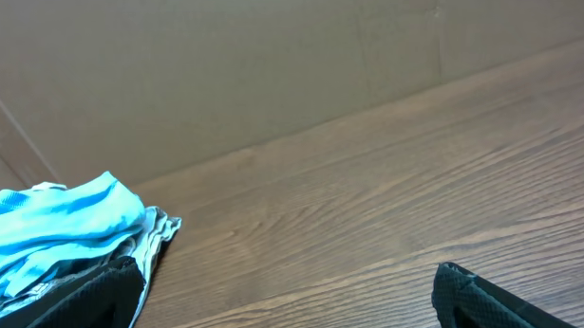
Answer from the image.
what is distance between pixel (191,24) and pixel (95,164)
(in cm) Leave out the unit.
34

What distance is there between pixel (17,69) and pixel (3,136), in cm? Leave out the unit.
14

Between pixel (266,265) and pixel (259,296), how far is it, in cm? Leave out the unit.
4

